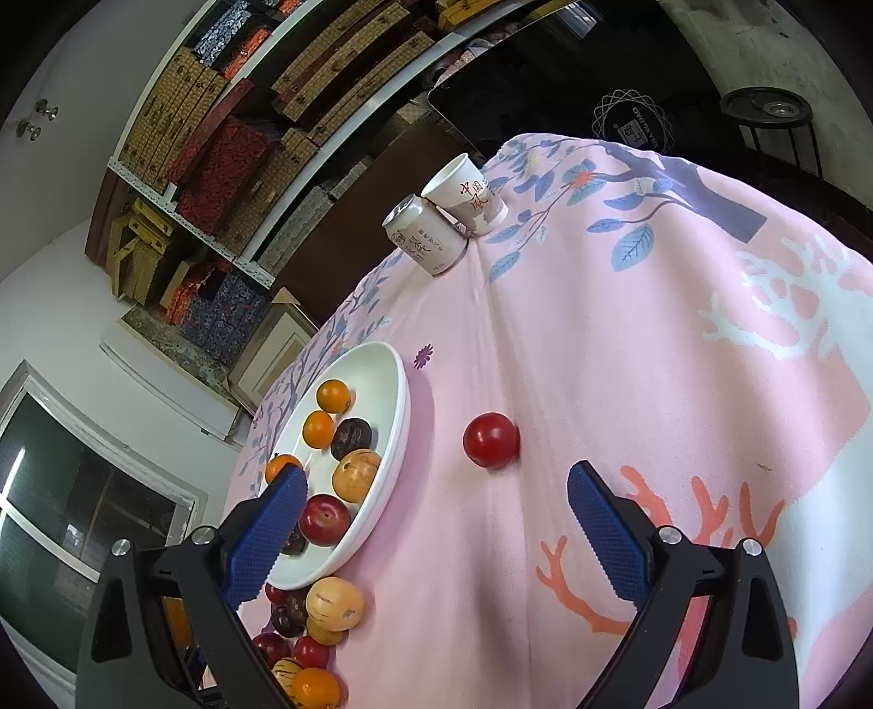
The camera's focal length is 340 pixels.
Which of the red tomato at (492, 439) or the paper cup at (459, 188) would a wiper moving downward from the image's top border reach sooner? The paper cup
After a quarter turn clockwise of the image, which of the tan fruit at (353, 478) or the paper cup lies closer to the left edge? The tan fruit
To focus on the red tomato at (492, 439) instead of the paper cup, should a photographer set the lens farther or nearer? Nearer
